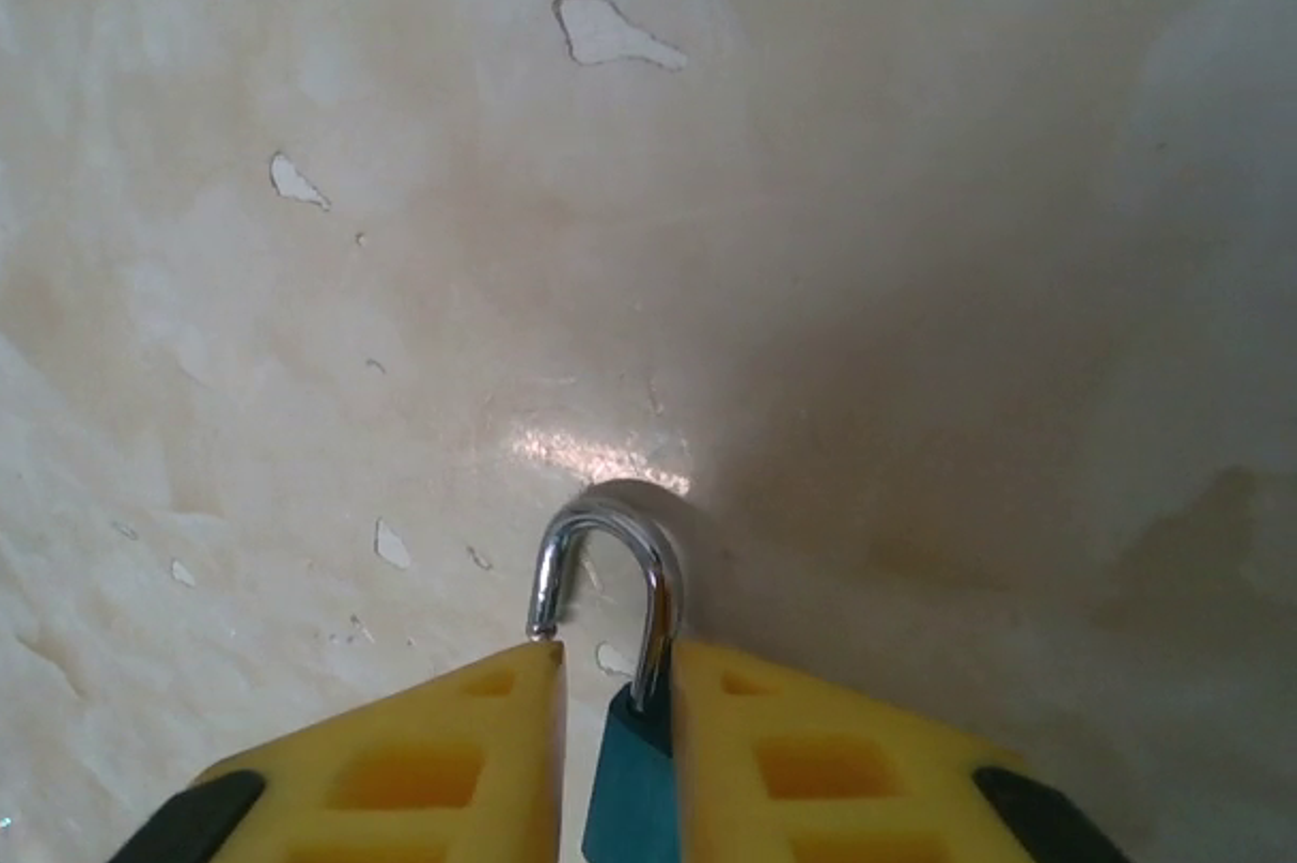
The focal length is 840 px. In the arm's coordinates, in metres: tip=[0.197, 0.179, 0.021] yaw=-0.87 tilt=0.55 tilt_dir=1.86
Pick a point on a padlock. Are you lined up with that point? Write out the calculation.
Padlock: at (635, 814)
Spot straight below the gripper: (644, 655)
Gap right in the picture ≈ 0.002 m
Gap up in the picture ≈ -0.016 m
Picture right, in the arm's axes = (cos(yaw), sin(yaw)) = (cos(-0.87), sin(-0.87)) = (0.645, -0.764)
Picture up, in the arm's axes = (-sin(yaw), cos(yaw)) = (0.764, 0.645)
Move = gap right · picture right + gap up · picture up = 0.002 · (0.645, -0.764) + (-0.016) · (0.764, 0.645) = (-0.011, -0.012) m
Target = tip + move = (0.197, 0.179) + (-0.011, -0.012) = (0.186, 0.167) m
Distance to move = √((-0.011)² + (-0.012)²) = 0.016 m
Lined up (within 0.02 m)? 0.016 < 0.02, so yes
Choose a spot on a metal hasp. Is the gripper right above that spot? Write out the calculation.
Metal hasp: at (586, 515)
Spot straight below the gripper: (644, 655)
Gap right in the picture ≈ -0.010 m
Gap up in the picture ≈ 0.015 m
Picture right, in the arm's axes = (cos(yaw), sin(yaw)) = (cos(-0.87), sin(-0.87)) = (0.645, -0.764)
Picture up, in the arm's axes = (-sin(yaw), cos(yaw)) = (0.764, 0.645)
Move = gap right · picture right + gap up · picture up = -0.010 · (0.645, -0.764) + 0.015 · (0.764, 0.645) = (0.005, 0.017) m
Target = tip + move = (0.197, 0.179) + (0.005, 0.017) = (0.202, 0.196) m
Distance to move = √(0.005² + 0.017²) = 0.018 m
Lined up (within 0.02 m)? 0.018 < 0.02, so yes
